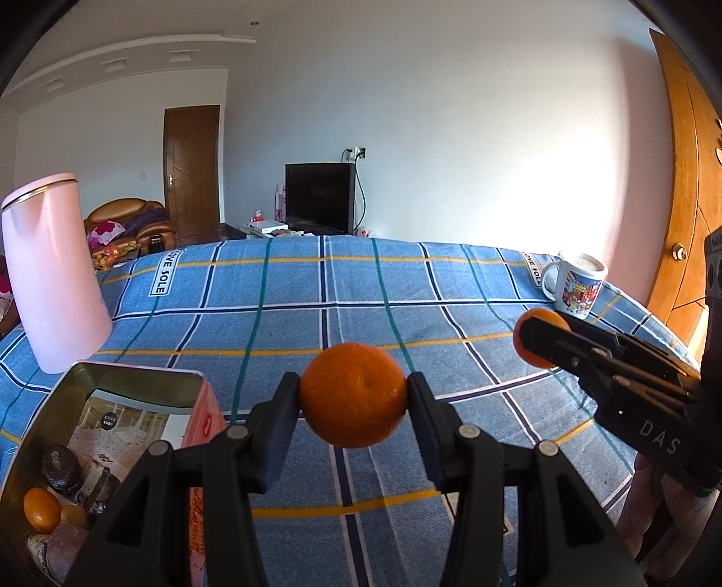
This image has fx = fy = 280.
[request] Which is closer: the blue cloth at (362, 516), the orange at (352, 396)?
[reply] orange
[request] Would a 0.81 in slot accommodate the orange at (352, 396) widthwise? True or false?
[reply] false
